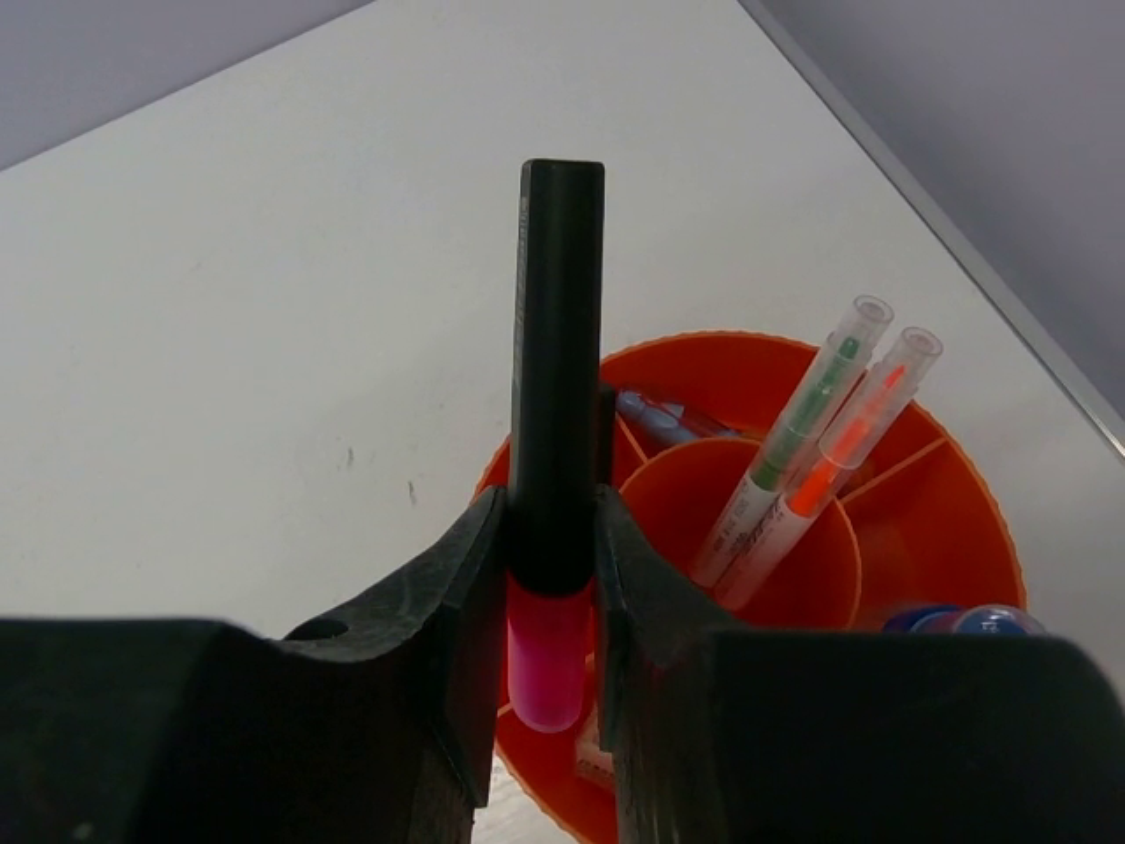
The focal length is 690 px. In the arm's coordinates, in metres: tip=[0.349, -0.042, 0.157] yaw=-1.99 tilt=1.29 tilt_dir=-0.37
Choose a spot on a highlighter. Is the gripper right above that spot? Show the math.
Highlighter: pixel (552, 475)
Spot straight below the gripper: (551, 505)
Gap right in the picture ≈ 0.007 m
Gap up in the picture ≈ -0.003 m
Picture right, in the arm's axes = (cos(yaw), sin(yaw)) = (cos(-1.99), sin(-1.99)) = (-0.407, -0.913)
Picture up, in the arm's axes = (-sin(yaw), cos(yaw)) = (0.913, -0.407)
Move = gap right × picture right + gap up × picture up = 0.007 × (-0.407, -0.913) + (-0.003) × (0.913, -0.407) = (-0.006, -0.005) m
Target = tip + move = (0.349, -0.042) + (-0.006, -0.005) = (0.343, -0.047) m
Length of the move = √((-0.006)² + (-0.005)²) = 0.008 m
Lined up (within 0.02 m)? 0.008 < 0.02, so yes
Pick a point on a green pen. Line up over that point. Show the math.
Green pen: pixel (841, 359)
Spot straight below the gripper: (551, 505)
Gap right in the picture ≈ 0.062 m
Gap up in the picture ≈ 0.025 m
Picture right, in the arm's axes = (cos(yaw), sin(yaw)) = (cos(-1.99), sin(-1.99)) = (-0.407, -0.913)
Picture up, in the arm's axes = (-sin(yaw), cos(yaw)) = (0.913, -0.407)
Move = gap right × picture right + gap up × picture up = 0.062 × (-0.407, -0.913) + 0.025 × (0.913, -0.407) = (-0.002, -0.067) m
Target = tip + move = (0.349, -0.042) + (-0.002, -0.067) = (0.347, -0.109) m
Length of the move = √((-0.002)² + (-0.067)²) = 0.067 m
Lined up to begin with (within 0.02 m)? 0.067 ≥ 0.02, so no
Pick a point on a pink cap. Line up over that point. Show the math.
Pink cap: pixel (549, 625)
Spot straight below the gripper: (551, 505)
Gap right in the picture ≈ 0.003 m
Gap up in the picture ≈ -0.026 m
Picture right, in the arm's axes = (cos(yaw), sin(yaw)) = (cos(-1.99), sin(-1.99)) = (-0.407, -0.913)
Picture up, in the arm's axes = (-sin(yaw), cos(yaw)) = (0.913, -0.407)
Move = gap right × picture right + gap up × picture up = 0.003 × (-0.407, -0.913) + (-0.026) × (0.913, -0.407) = (-0.025, 0.008) m
Target = tip + move = (0.349, -0.042) + (-0.025, 0.008) = (0.324, -0.034) m
Length of the move = √((-0.025)² + 0.008²) = 0.026 m
Lined up to begin with (within 0.02 m)? 0.026 ≥ 0.02, so no
